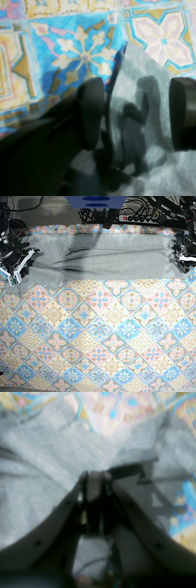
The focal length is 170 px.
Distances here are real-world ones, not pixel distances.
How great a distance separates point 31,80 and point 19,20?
2.29 inches

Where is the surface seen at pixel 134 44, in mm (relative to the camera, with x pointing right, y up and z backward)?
(39, 57, -181)

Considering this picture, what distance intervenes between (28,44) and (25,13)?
30 mm

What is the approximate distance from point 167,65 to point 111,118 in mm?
92

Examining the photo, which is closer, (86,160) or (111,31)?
(86,160)

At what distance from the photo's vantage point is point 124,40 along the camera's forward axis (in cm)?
18.4

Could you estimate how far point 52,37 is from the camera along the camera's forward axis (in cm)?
18.1

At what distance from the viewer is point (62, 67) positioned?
0.582 ft

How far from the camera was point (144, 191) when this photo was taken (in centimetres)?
15.7

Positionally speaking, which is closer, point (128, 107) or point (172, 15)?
point (128, 107)

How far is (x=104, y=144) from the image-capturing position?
0.493 ft

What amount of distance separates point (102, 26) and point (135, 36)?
36 mm

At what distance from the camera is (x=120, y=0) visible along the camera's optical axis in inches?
7.43

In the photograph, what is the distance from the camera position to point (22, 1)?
183 millimetres

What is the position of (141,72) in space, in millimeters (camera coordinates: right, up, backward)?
(41, 24, -157)

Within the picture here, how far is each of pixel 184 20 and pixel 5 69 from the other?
0.20 m

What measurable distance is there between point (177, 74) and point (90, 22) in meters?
0.11

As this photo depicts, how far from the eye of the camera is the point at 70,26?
18.3cm

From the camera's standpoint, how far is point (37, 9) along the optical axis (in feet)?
0.60

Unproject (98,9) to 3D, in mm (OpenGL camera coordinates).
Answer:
(2, 93, -186)
